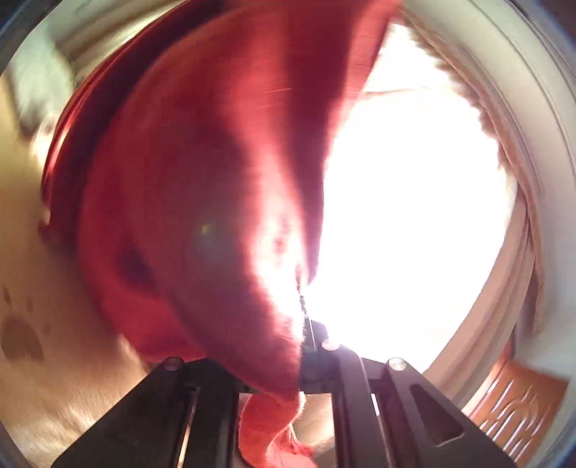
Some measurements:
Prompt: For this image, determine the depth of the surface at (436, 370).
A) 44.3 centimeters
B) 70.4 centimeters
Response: A

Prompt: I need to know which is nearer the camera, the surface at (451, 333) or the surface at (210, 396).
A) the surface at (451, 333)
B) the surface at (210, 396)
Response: B

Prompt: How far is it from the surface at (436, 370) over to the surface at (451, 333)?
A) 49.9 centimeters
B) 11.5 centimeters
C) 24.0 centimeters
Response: B

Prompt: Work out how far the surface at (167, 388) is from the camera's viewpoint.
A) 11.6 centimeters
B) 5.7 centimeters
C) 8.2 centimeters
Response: B

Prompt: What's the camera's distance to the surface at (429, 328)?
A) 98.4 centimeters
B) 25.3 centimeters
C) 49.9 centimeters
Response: C

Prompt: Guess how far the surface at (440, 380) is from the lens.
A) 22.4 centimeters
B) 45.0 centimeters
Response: B

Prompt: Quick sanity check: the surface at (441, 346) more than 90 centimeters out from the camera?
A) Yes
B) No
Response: B

